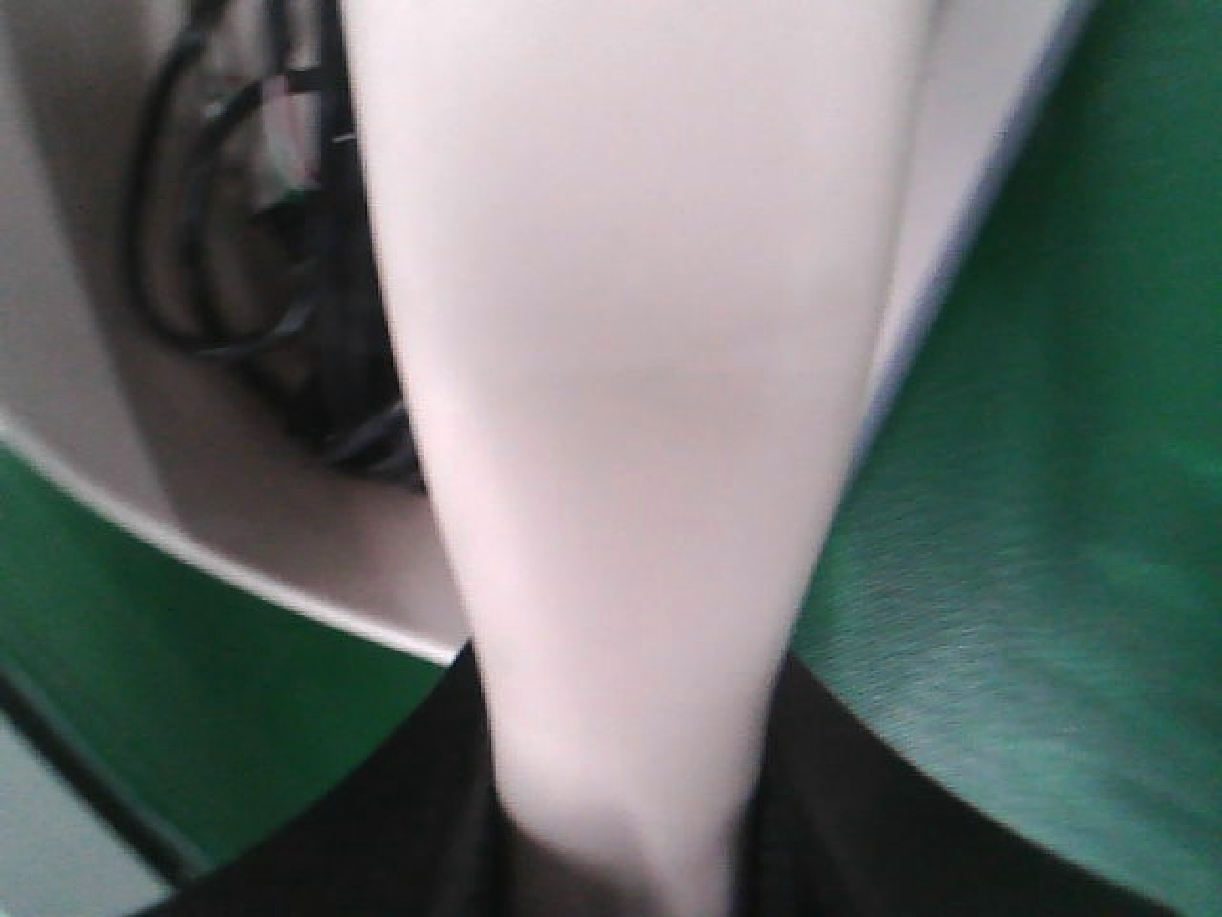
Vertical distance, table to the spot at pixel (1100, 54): 0 centimetres
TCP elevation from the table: 9 centimetres
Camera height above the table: 19 centimetres
